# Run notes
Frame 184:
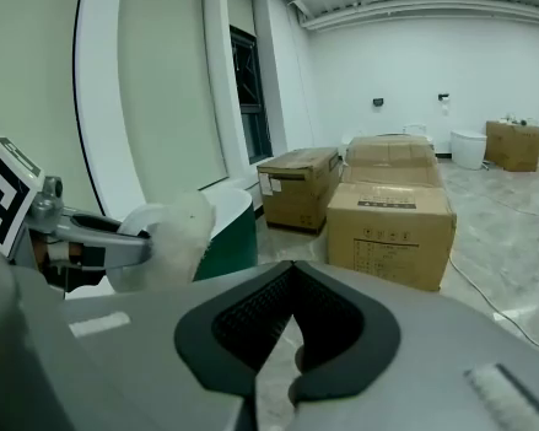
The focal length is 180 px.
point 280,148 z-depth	6.9 feet.
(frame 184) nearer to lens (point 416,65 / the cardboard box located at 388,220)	The cardboard box located at 388,220.
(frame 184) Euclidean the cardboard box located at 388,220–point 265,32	7.6 feet.
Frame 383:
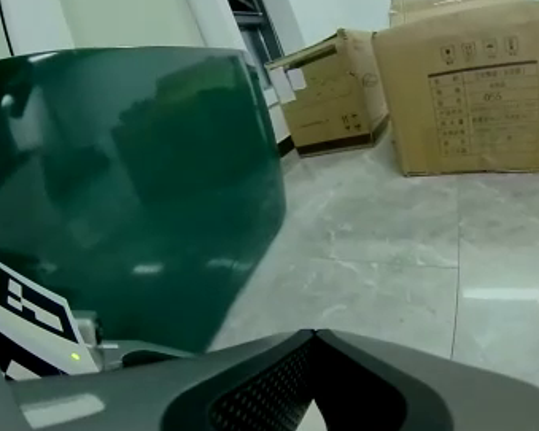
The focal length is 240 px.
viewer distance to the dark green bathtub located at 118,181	1.1 feet.
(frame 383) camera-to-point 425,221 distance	1.6 feet.
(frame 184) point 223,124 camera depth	4.6 feet.
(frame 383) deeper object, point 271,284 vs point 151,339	Point 271,284.
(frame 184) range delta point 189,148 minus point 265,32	-0.7 feet.
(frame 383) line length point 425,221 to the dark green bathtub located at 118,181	1.9 feet.
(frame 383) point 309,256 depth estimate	1.9 feet.
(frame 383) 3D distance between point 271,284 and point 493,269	1.5 feet.
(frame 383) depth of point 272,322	1.5 feet.
